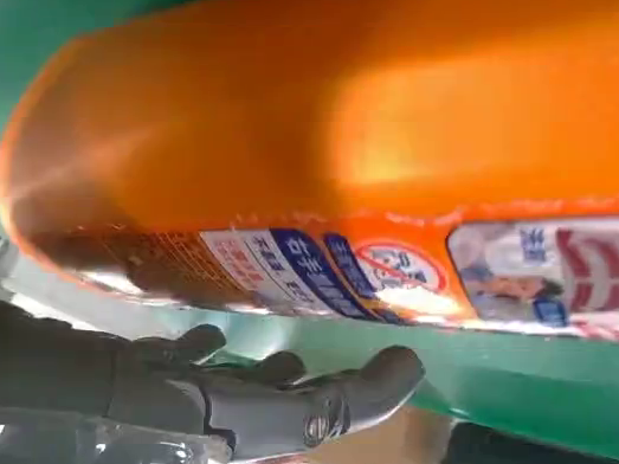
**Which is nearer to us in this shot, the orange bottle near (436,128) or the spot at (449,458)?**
The orange bottle near (436,128)

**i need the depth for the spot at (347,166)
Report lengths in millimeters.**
70 millimeters

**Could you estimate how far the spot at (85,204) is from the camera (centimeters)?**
10.0 centimeters

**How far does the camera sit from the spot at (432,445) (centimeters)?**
67.0 centimeters

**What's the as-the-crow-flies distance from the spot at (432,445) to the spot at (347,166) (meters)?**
0.682 meters

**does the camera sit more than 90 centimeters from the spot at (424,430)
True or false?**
False

